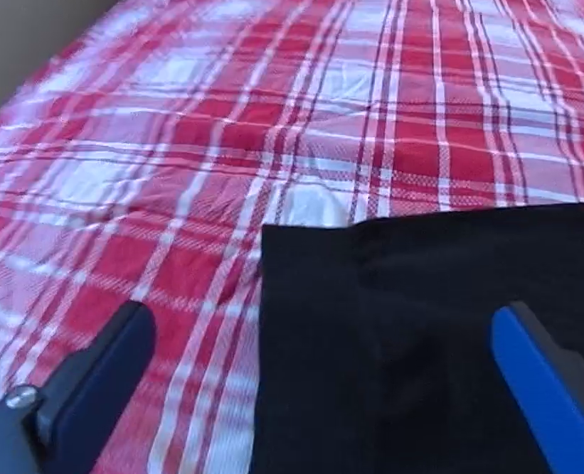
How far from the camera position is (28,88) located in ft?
1.35

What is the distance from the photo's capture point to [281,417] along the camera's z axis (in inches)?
6.22

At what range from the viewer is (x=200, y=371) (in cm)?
19.4

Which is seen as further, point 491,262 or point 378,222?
point 378,222

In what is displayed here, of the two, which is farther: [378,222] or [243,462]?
[378,222]

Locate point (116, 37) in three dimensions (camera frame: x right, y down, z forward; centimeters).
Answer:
(-21.9, -23.6, 45.8)

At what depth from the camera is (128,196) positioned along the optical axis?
0.27 meters

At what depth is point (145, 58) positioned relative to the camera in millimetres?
399

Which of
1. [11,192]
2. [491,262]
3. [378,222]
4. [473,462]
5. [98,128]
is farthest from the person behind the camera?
[98,128]

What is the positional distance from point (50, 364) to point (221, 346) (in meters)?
0.09

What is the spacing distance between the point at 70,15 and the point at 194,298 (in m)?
1.46

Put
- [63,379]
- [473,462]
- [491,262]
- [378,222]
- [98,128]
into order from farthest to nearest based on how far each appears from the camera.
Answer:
[98,128]
[378,222]
[491,262]
[473,462]
[63,379]

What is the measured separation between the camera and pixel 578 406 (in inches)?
2.42

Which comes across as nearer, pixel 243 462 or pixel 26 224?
pixel 243 462

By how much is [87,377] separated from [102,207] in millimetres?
205

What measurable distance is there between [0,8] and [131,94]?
103.2cm

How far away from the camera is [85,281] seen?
0.735ft

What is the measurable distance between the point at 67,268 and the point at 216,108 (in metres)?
0.17

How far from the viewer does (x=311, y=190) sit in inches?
10.72

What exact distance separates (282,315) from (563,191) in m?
0.22

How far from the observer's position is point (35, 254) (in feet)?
0.78

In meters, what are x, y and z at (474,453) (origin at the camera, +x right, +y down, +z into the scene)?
(0.065, 0.083, 0.138)

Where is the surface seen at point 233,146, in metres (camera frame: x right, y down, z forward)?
(-0.041, -0.063, 0.298)
